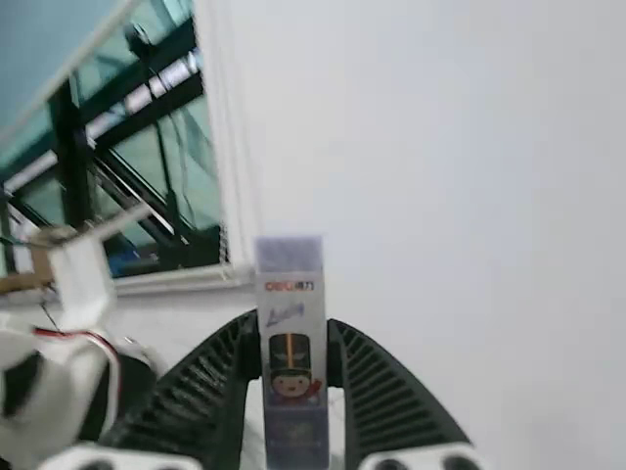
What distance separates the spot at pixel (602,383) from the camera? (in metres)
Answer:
0.388 metres
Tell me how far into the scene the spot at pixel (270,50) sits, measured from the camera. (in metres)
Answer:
0.625 metres
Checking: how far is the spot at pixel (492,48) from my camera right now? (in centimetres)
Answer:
44.2 centimetres
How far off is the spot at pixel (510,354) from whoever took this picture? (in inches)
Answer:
17.3 inches
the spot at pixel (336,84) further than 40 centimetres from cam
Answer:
yes
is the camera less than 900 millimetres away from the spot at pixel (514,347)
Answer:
yes
